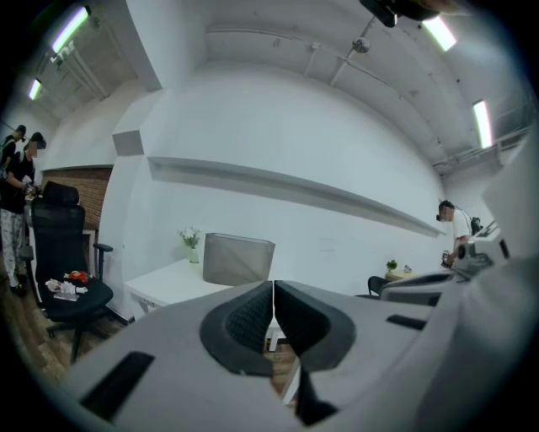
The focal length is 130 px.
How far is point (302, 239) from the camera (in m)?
1.030
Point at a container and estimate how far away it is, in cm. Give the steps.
Pixel: (237, 259)
Edge pixels: (203, 256), (271, 267)
Apparent size = sqrt((271 - 203)**2 + (267 - 256)**2) = 69 px
True size ~ 32.9 cm
Depth = focal length * true size / apparent size = 130 * 32.9 / 69 = 62.0 cm
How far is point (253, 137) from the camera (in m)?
0.878
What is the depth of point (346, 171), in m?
0.997
